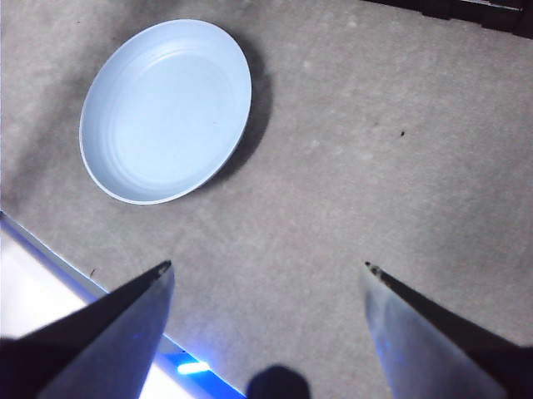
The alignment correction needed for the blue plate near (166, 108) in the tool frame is 0.113 m left and 0.017 m up.
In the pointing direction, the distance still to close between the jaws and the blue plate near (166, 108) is 0.295 m.
